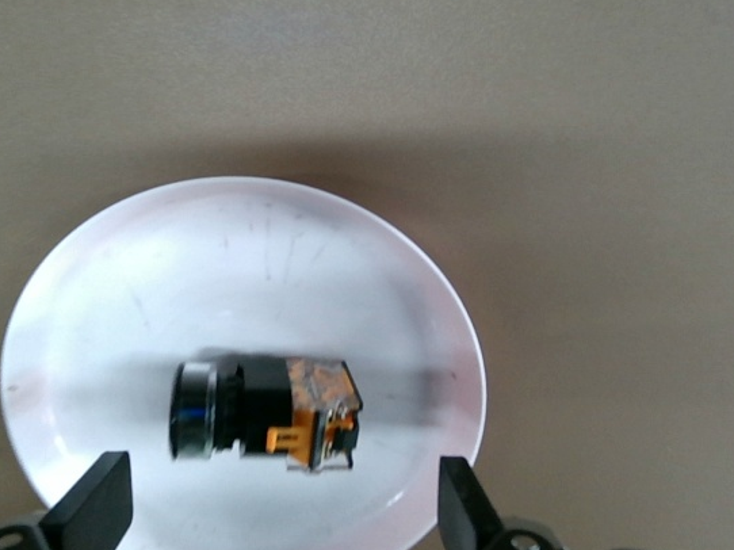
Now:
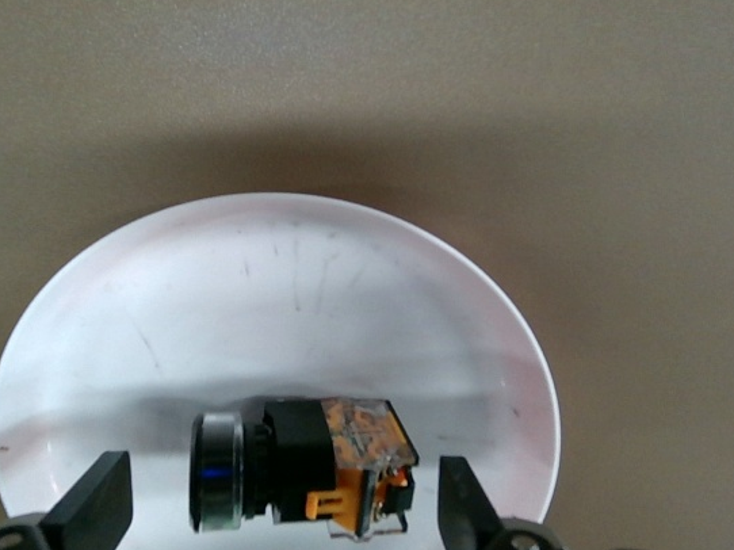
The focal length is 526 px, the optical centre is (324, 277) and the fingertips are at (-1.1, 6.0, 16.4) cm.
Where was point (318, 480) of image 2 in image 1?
[278, 418]
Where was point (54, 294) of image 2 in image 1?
[60, 258]
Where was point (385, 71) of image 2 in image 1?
[346, 80]
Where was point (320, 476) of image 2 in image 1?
[279, 416]
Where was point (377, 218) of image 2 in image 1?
[340, 205]
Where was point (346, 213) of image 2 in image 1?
[313, 199]
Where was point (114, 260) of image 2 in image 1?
[112, 230]
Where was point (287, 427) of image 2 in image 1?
[254, 376]
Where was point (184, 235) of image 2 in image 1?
[174, 211]
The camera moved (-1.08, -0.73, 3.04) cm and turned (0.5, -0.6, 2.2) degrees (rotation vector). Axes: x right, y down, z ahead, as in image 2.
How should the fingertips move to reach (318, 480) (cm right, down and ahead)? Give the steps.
Same point in image 1: (278, 418)
Lens distortion: small
Without the rotation = (278, 418) rotated by (-0.5, 0.6, -2.2) degrees = (289, 424)
Disparity in y = 424 − 480 = -56 px
Pixels from centre = 424 − 277 = 147 px
Depth = (focal length × move down − pixels from centre × move ahead) ÷ disparity = (526 × (-0.73) − 147 × 3.04) ÷ (-56) = (-383.98 − 446.88) ÷ (-56) = -830.86 ÷ (-56) = 14.8 cm
Right of the camera = (x − centre x) × depth ÷ focal length = (318 − 324) × 14.8 ÷ 526 = -0.2 cm
Down from the camera = (y − centre y) × depth ÷ focal length = (480 − 277) × 14.8 ÷ 526 = 5.7 cm
Offset = (right, down, depth) − fingertips = (-0.2, 5.7, 14.8) − (-1.1, 6.0, 16.4) = (0.9, -0.3, -1.6) cm
Between the fingers? yes
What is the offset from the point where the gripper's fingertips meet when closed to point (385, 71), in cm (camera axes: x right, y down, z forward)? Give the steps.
Same point in image 1: (346, 80)
Lens distortion: small
Without the rotation = (346, 80) rotated by (-0.5, 0.6, -2.2) degrees = (344, 84)
Disparity in x = 344 − 385 = -41 px
Pixels from centre = 344 − 324 = 20 px
Depth = (focal length × move right − pixels from centre × move ahead) ÷ disparity = (526 × (-1.08) − 20 × 3.04) ÷ (-41) = (-568.08 − 60.8) ÷ (-41) = -628.88 ÷ (-41) = 15.3 cm
Right of the camera = (x − centre x) × depth ÷ focal length = (385 − 324) × 15.3 ÷ 526 = 1.8 cm
Down from the camera = (y − centre y) × depth ÷ focal length = (71 − 277) × 15.3 ÷ 526 = -6.0 cm
Offset = (right, down, depth) − fingertips = (1.8, -6.0, 15.3) − (-1.1, 6.0, 16.4) = (2.9, -12.0, -1.1) cm
Between the fingers? no
